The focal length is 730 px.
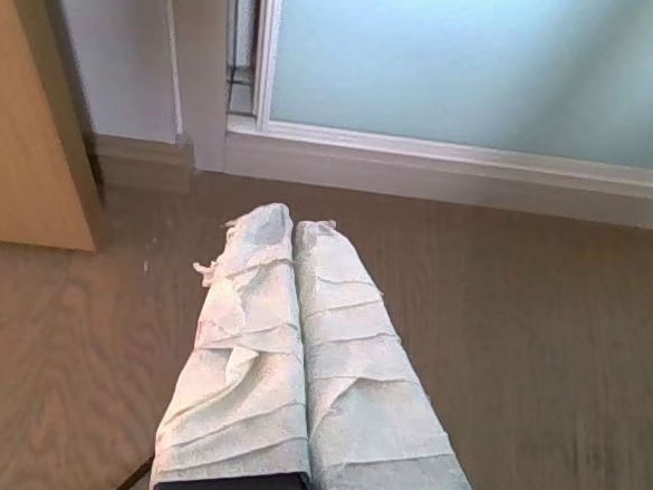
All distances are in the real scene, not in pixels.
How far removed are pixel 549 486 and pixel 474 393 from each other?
109 mm

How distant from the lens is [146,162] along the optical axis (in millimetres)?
782

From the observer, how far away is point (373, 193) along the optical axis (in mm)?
856

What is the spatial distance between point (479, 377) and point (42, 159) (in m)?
0.483

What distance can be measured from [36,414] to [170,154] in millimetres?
307

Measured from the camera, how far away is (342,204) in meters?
0.844

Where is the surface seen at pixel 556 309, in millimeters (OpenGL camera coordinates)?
(243, -70, -822)

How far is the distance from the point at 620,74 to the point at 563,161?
146 millimetres

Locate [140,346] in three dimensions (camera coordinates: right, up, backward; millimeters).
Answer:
(-193, -105, -732)

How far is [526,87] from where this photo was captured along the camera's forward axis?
2.330ft

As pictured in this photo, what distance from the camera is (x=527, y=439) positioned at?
0.751 metres

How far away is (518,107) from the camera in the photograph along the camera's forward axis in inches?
29.07

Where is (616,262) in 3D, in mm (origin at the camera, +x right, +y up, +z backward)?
(317, -21, -860)

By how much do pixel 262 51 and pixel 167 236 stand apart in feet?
0.771

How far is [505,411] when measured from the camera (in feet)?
2.498

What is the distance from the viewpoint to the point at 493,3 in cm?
62.1

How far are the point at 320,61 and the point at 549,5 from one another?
19.9cm

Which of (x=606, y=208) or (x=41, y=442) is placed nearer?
(x=41, y=442)

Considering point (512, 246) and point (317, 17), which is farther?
point (512, 246)

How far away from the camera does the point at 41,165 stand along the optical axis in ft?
1.958
